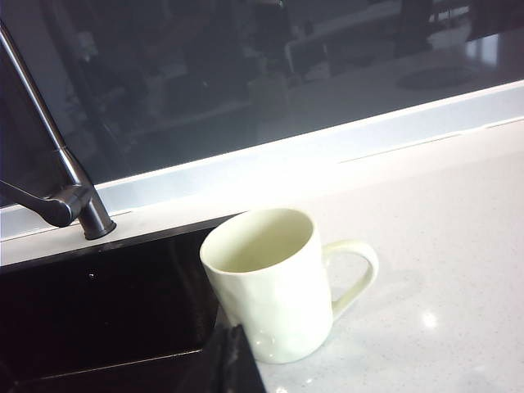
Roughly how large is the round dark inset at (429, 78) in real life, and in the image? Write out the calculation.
Physical size: about 11.8 cm
Endpoints: (397, 81), (475, 74)
Apparent size = sqrt((475 - 397)^2 + (81 - 74)^2) = 78 px
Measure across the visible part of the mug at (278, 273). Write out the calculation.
Physical size: about 11.4 cm
Endpoints: (220, 225), (333, 319)
Apparent size = sqrt((333 - 220)^2 + (319 - 225)^2) = 147 px
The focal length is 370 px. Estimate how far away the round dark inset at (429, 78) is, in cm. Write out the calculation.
Depth = focal length * physical size / apparent size = 370 * 11.8 / 78 = 56.0 cm
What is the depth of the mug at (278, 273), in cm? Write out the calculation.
Depth = focal length * physical size / apparent size = 370 * 11.4 / 147 = 28.7 cm
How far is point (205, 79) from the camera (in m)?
0.562
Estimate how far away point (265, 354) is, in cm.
27.5
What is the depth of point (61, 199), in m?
0.502
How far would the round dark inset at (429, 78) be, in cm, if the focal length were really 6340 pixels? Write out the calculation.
Depth = focal length * physical size / apparent size = 6340 * 11.8 / 78 = 959.1 cm
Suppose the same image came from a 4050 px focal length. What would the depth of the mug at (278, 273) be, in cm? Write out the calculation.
Depth = focal length * physical size / apparent size = 4050 * 11.4 / 147 = 314.1 cm
